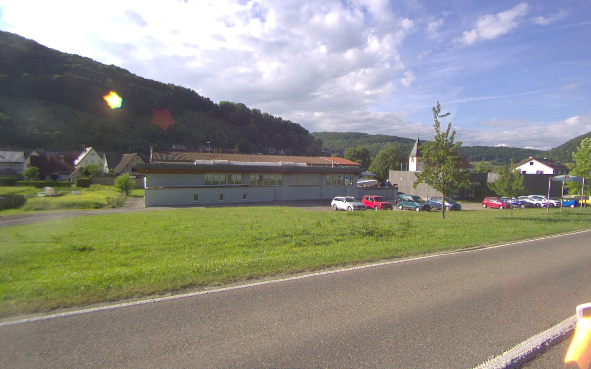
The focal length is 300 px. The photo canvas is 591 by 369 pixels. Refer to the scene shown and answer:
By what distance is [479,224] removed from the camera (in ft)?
45.1

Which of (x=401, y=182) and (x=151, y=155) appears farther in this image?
(x=401, y=182)

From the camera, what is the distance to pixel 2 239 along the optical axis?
10635 mm

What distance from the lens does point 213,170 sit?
3978 centimetres

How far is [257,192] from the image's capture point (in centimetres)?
4080

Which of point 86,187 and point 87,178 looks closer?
point 86,187

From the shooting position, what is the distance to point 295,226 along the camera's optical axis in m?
12.8

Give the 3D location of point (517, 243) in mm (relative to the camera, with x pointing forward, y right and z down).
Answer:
(7984, 5801, 1440)

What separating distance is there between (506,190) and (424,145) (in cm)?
1049

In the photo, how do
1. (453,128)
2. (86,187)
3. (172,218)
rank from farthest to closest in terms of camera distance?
1. (86,187)
2. (453,128)
3. (172,218)

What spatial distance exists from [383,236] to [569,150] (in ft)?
133

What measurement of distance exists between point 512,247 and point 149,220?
655 inches

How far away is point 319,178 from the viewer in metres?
46.3

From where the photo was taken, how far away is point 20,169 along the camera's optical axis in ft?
240

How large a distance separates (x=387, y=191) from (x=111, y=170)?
225 ft

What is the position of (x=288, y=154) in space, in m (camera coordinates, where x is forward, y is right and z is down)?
(69.59, -2.20, -7.09)

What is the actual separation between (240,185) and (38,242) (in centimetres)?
3017

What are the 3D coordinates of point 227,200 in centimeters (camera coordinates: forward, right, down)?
(3738, -873, 169)

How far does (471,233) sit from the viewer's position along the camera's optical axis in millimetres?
10186

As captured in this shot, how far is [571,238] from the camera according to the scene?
9.16 metres

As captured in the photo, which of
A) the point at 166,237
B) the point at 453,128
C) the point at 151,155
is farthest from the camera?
the point at 151,155

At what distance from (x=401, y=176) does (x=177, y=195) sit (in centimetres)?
4527

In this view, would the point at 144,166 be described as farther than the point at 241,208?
Yes
